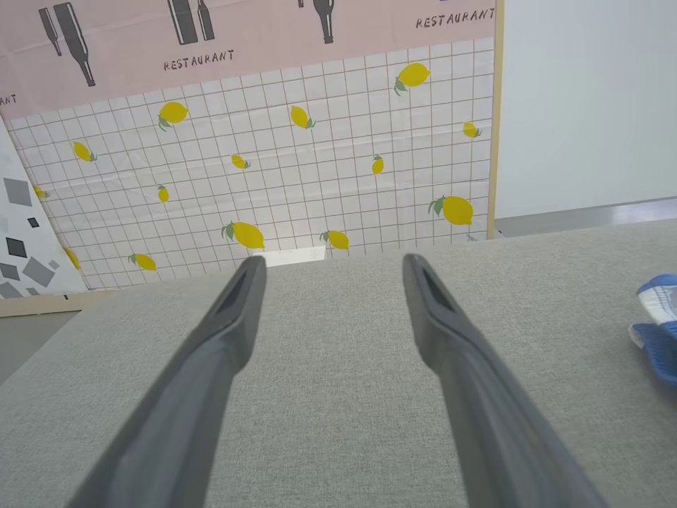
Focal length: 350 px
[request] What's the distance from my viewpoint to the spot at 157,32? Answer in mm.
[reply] approximately 754 millimetres
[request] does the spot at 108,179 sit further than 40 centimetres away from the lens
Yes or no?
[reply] yes
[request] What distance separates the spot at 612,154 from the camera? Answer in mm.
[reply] approximately 1072 millimetres
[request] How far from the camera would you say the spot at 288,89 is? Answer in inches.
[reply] approximately 32.3 inches
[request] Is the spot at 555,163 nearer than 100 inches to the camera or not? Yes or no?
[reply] yes
